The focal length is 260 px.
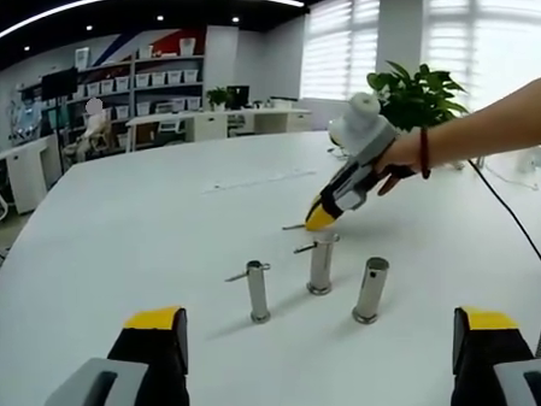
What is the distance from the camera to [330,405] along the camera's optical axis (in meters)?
0.136

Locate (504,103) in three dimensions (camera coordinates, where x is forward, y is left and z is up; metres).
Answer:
(0.175, -0.249, 0.113)

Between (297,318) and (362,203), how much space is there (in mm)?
172

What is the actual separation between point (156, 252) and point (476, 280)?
422 mm

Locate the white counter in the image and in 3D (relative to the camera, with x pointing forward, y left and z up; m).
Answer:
(131, 207), at (0.447, 0.273, -0.010)

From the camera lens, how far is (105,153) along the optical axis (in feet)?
11.546

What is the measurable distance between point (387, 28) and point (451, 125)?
122.63 inches

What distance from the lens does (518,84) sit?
47.77 inches

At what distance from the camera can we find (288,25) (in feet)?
13.678

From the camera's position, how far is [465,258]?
278 millimetres

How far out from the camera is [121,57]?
3915 millimetres

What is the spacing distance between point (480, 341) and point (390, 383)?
125 mm

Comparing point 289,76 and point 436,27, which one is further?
point 289,76

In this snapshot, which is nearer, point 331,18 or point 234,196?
point 234,196

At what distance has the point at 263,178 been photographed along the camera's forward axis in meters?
0.594

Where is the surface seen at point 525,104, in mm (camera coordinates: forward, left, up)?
(151, -262, 108)

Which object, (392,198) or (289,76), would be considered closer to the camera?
(392,198)

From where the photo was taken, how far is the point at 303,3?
3293 millimetres

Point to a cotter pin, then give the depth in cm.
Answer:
[297, 225], 38.5 cm
